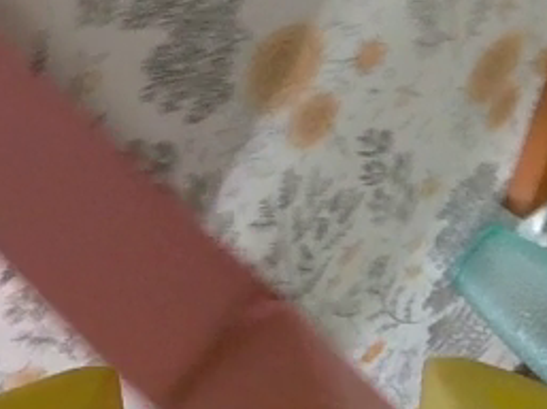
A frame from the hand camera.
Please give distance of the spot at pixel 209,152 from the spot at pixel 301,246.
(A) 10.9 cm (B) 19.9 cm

A

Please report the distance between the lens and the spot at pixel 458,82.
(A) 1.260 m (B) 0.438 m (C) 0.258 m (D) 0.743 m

B

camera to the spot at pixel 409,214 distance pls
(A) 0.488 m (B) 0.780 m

A

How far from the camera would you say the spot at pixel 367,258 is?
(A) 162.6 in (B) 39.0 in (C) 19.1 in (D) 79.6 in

C

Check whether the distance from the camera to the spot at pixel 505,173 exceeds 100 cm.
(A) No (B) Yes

A

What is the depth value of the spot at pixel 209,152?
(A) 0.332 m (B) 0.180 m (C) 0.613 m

A

